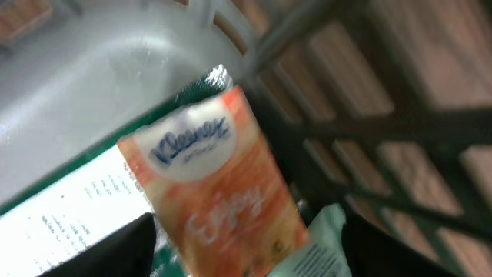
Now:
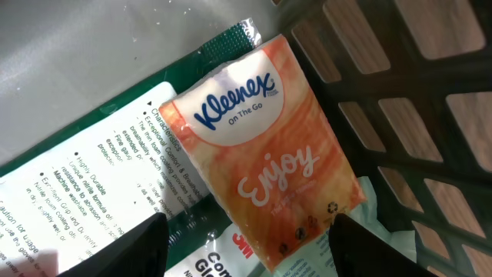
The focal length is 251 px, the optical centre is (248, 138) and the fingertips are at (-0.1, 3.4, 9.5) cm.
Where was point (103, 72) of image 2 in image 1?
[88, 119]
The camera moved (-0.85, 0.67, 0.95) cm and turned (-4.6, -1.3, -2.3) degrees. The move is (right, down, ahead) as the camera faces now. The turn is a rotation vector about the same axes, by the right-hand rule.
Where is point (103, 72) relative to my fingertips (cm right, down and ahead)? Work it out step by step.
In image 1: (88, 119)
Lens distortion: small
Without the rotation = (88, 119) rotated by (4.6, 1.3, 2.3) degrees = (96, 93)
Shift in y = 93 − 72 = 21 px
Pixels from centre = 93 − 138 = -45 px
Depth = (focal length × move down − pixels from centre × move ahead) ÷ shift = (251 × 0.67 − (-45) × 0.95) ÷ 21 = (168.17 − (-42.75)) ÷ 21 = 210.92 ÷ 21 = 10.0 cm
Right of the camera = (x − centre x) × depth ÷ focal length = (103 − 248) × 10.0 ÷ 251 = -5.8 cm
Down from the camera = (y − centre y) × depth ÷ focal length = (72 − 138) × 10.0 ÷ 251 = -2.6 cm
Offset = (right, down, depth) − fingertips = (-5.8, -2.6, 10.0) − (-0.1, 3.4, 9.5) = (-5.7, -6.0, 0.5) cm
If I closed now, would that point be between the fingertips? no
